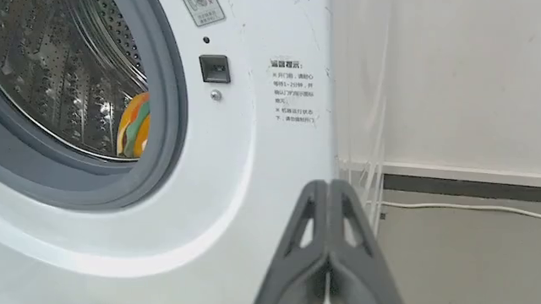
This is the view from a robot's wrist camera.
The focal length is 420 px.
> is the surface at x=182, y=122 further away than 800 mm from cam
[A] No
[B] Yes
A
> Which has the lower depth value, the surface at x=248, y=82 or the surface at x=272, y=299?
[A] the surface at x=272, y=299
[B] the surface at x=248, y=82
A
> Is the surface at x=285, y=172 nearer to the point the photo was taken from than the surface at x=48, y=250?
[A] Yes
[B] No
A
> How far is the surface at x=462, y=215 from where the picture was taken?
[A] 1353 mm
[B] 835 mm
B
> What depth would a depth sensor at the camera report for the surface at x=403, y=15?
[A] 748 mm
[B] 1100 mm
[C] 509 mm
A
